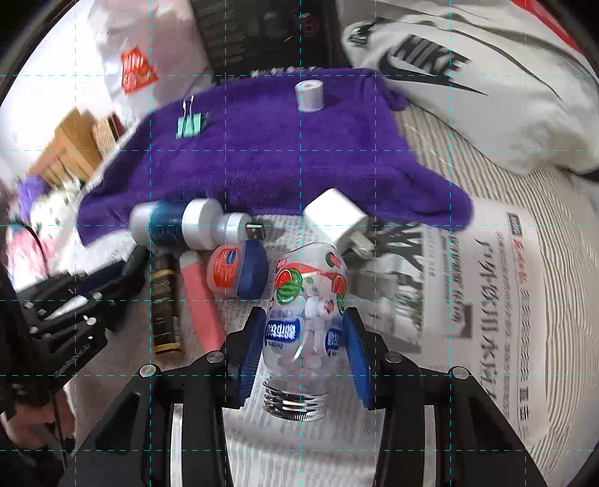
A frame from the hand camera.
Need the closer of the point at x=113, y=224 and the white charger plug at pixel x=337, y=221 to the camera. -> the white charger plug at pixel x=337, y=221
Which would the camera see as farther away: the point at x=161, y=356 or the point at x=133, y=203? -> the point at x=133, y=203
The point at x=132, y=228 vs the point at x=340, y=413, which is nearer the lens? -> the point at x=340, y=413
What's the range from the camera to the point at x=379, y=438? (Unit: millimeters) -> around 89mm
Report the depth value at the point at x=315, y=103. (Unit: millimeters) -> around 217mm
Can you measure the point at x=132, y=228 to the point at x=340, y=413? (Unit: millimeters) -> around 186mm
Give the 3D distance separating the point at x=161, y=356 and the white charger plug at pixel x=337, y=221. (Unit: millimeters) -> around 142mm
